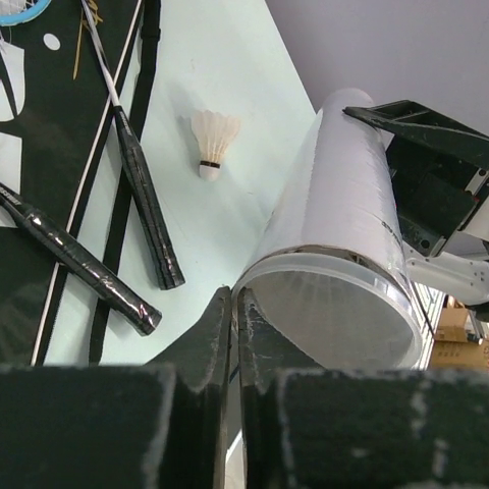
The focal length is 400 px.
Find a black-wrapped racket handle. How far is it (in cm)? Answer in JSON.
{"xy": [29, 218], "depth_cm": 33.8}
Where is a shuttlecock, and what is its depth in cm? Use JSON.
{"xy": [214, 129], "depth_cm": 50.1}
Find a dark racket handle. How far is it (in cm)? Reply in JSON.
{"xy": [167, 267], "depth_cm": 44.5}
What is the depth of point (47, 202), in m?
0.369
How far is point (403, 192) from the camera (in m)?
0.345
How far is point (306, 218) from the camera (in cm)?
15.7
